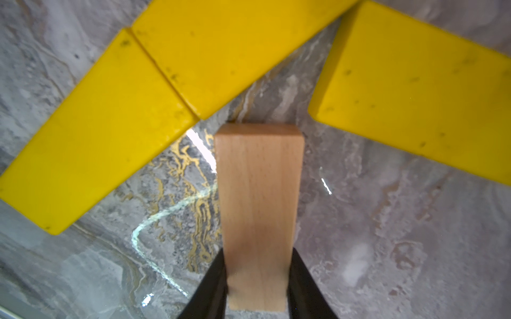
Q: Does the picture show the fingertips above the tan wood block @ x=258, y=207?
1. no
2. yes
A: 1
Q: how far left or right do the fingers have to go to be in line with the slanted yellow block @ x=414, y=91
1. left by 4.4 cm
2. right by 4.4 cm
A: 2
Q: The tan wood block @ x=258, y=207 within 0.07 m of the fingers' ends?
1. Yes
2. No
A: 1
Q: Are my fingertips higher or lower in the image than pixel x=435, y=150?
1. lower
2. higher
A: 1
